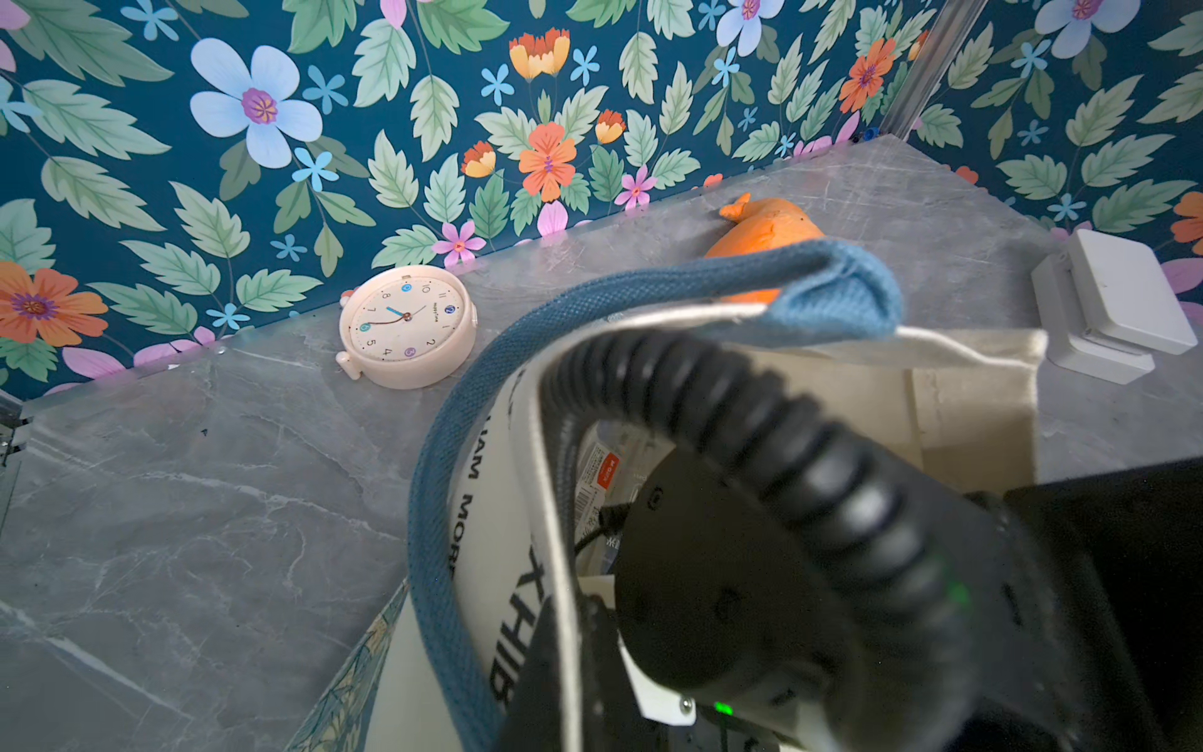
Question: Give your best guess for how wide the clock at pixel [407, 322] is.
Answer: 13.0 cm

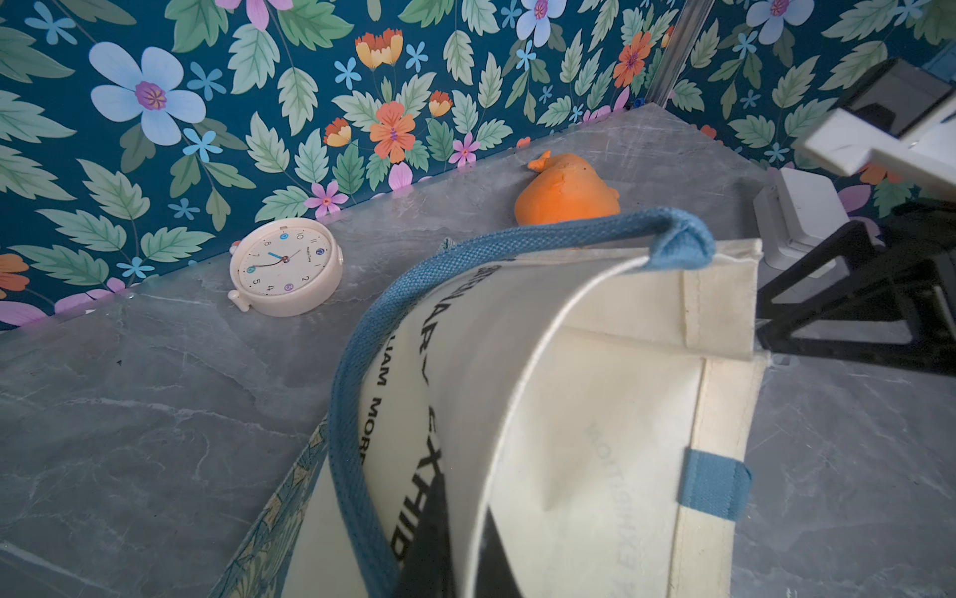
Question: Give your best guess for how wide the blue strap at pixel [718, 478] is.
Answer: 3.8 cm

